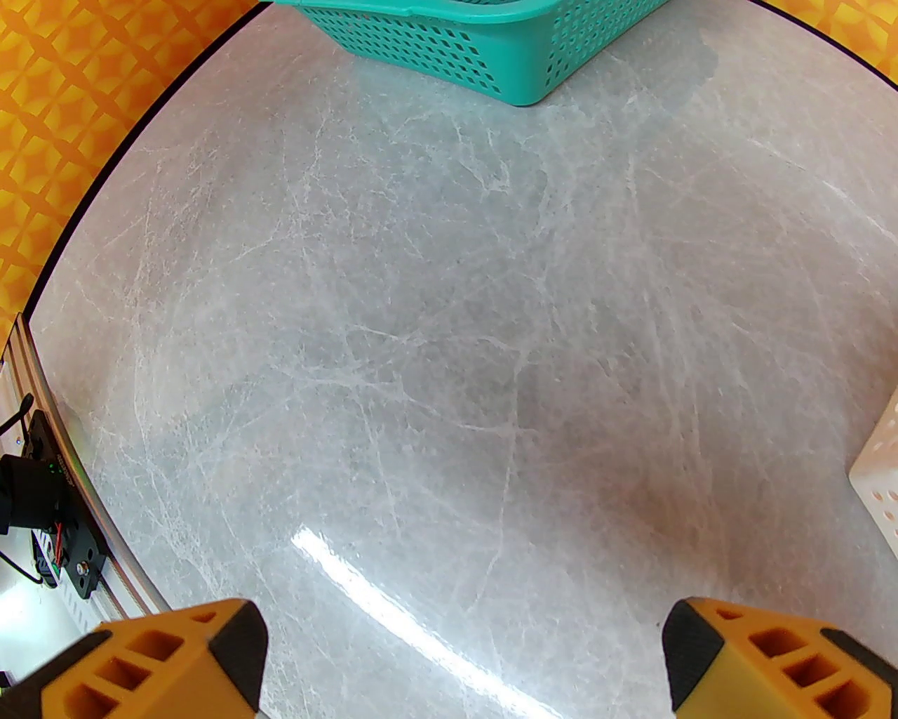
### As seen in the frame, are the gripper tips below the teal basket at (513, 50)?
yes

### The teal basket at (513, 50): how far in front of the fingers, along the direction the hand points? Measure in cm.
19.4 cm

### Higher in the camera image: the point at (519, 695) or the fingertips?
the fingertips

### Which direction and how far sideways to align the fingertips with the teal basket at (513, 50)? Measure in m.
0.028 m right

